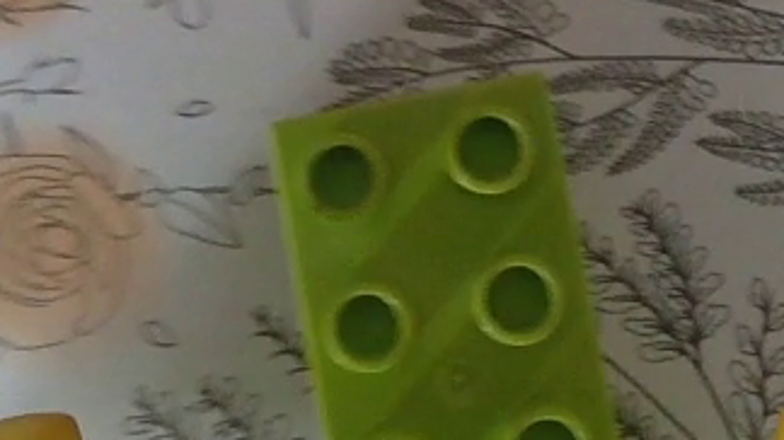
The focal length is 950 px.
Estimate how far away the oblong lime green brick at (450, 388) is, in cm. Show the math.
Real size ≈ 3.1 cm
Endpoints: (320, 414), (600, 360)
Size in pixels = √((600 - 320)² + (414 - 360)²) = 285 px
Distance from the camera = focal length × real size / size in pixels = 950 × 3.1 / 285 = 10.3 cm
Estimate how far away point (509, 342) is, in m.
0.10
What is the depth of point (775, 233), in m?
0.12
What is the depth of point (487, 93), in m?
0.10
